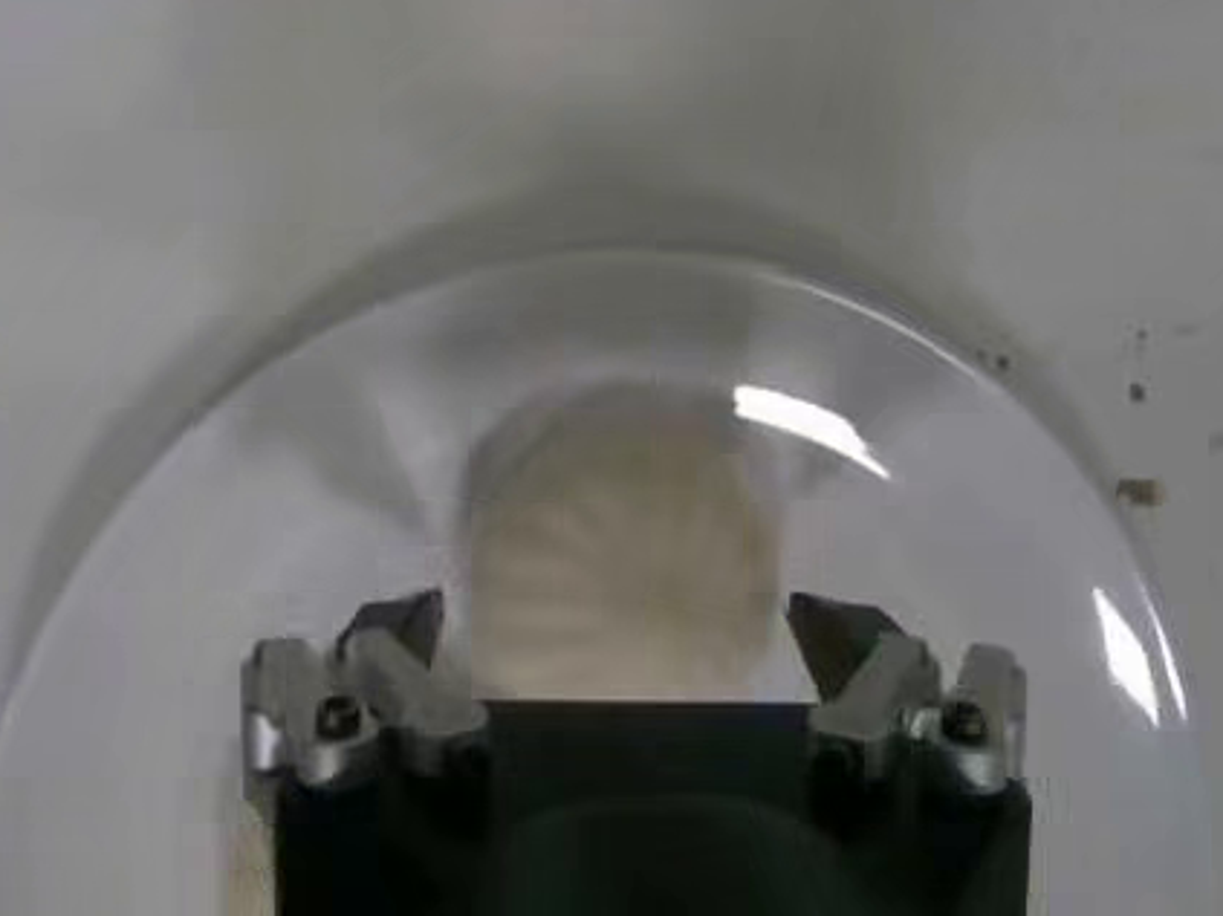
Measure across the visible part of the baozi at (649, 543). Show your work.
Real size ≈ 8.1 cm
Edge pixels: (466, 543), (776, 543)
Size in the image = 776 − 466 = 310 px
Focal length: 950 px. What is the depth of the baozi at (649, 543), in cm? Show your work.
Depth = focal length × real size ÷ size in the image = 950 × 8.1 ÷ 310 = 24.8 cm
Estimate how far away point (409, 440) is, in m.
0.232
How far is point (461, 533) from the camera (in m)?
0.240
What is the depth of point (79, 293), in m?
0.238
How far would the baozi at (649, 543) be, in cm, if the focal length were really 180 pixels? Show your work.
Depth = focal length × real size ÷ size in the image = 180 × 8.1 ÷ 310 = 4.7 cm
